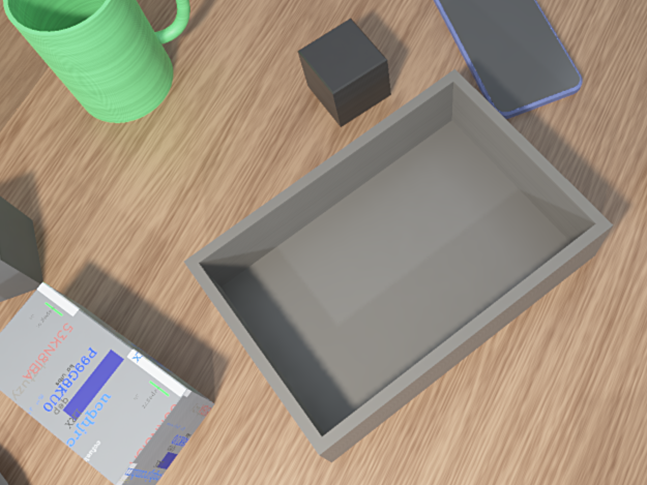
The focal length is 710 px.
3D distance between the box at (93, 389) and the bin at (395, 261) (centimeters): 22
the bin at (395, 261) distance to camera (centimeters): 50
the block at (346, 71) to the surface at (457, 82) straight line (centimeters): 8
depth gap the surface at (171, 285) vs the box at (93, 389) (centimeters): 8
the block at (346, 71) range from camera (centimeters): 52
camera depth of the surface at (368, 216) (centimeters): 52
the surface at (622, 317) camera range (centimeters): 47
